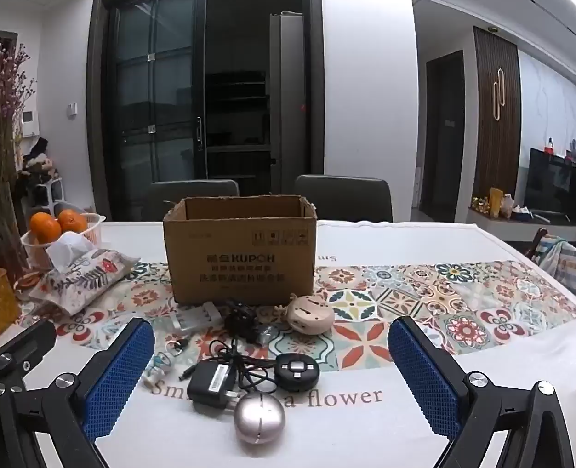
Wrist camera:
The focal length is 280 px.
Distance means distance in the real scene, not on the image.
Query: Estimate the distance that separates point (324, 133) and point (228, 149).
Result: It's about 1.47 metres.
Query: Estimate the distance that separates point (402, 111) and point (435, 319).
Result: It's about 1.45 metres.
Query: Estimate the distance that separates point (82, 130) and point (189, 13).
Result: It's about 1.06 metres.
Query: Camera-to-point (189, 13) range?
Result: Estimated at 1.34 metres.
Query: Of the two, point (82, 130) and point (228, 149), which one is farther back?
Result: It's point (228, 149).
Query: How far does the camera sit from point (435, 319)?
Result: Around 0.41 metres.
